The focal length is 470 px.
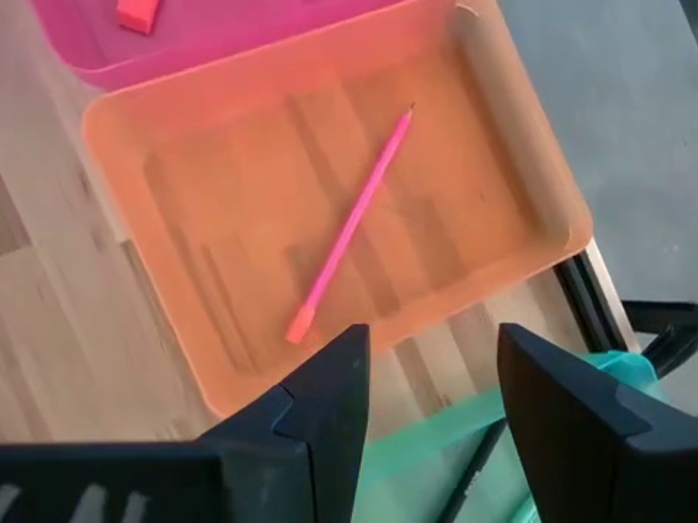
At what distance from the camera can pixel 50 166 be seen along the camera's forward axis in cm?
31.6

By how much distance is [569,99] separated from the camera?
1327mm

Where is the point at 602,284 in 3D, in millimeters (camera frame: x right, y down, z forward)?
(196, 17, 345)

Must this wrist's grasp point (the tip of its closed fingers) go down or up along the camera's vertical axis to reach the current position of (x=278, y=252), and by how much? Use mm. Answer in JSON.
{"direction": "up", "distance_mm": 25}

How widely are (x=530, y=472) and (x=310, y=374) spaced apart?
0.046 metres

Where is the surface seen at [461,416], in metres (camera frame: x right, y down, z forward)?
(0.083, 0.114, 0.338)

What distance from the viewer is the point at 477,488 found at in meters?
0.336

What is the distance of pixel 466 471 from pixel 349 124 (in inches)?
10.49

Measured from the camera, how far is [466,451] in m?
0.337

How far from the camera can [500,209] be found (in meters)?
0.353

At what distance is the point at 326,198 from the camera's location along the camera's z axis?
33.7 cm

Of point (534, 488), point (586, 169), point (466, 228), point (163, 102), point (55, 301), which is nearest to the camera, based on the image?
point (534, 488)

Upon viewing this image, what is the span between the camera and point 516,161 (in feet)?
1.114

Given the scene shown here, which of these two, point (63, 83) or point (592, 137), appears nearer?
point (63, 83)

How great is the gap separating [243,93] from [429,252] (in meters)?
0.168

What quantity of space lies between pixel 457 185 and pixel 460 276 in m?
0.069

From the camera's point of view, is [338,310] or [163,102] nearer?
[163,102]

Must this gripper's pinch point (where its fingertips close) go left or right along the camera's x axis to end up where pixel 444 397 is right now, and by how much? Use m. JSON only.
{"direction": "right", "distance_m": 0.049}

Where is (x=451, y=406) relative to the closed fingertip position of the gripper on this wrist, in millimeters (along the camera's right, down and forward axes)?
(54, 87, 231)

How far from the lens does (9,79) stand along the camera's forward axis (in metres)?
0.317

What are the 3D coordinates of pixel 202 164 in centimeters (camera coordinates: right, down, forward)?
(-9.7, -6.5, 32.8)

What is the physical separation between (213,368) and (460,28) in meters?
0.290

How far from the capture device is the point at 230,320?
1.059 feet

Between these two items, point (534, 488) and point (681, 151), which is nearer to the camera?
point (534, 488)

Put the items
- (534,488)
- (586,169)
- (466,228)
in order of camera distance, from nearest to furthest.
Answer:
1. (534,488)
2. (466,228)
3. (586,169)

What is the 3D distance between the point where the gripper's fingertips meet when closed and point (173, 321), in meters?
0.189

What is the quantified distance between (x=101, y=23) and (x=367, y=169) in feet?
0.655
